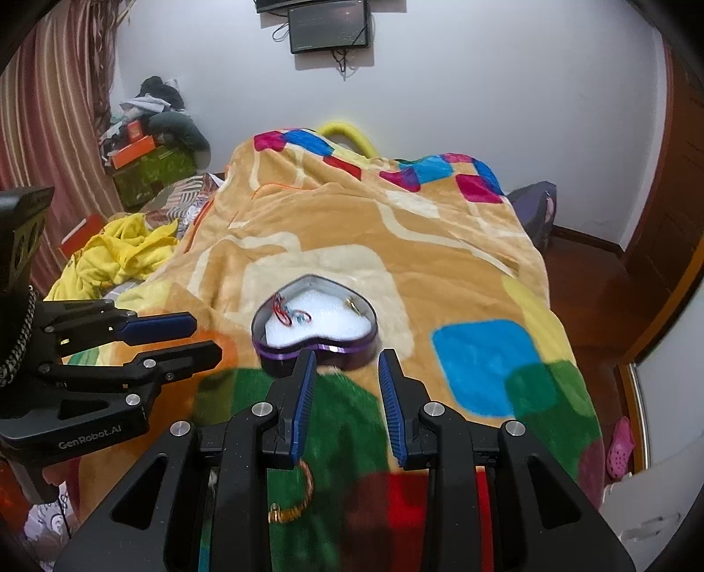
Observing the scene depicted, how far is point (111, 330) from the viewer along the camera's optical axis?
122 millimetres

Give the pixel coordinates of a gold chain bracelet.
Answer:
(298,497)

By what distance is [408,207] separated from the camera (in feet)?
1.825

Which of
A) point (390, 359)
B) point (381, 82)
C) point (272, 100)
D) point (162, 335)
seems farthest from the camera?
point (272, 100)

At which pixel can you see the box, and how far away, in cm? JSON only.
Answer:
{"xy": [314, 326], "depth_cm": 22.5}

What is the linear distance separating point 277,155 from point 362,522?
0.684 meters

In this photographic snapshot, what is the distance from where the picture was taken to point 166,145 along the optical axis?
1229 mm

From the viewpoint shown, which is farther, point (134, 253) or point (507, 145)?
point (507, 145)

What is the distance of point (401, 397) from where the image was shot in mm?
86

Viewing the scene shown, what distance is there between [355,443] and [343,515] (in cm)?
5.2

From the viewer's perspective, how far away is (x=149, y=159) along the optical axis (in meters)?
1.145

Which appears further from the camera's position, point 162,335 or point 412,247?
point 412,247

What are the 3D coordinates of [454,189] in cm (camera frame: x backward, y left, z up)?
(-60.5, -27.8, 25.4)

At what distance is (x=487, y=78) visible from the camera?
876 mm

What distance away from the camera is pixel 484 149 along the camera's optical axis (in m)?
1.159

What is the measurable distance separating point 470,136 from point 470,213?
36.64 inches

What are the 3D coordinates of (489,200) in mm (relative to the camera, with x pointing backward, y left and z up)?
(-561, -354, 219)

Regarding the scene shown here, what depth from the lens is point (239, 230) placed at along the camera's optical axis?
37.0cm

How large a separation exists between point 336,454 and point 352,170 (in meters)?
0.633
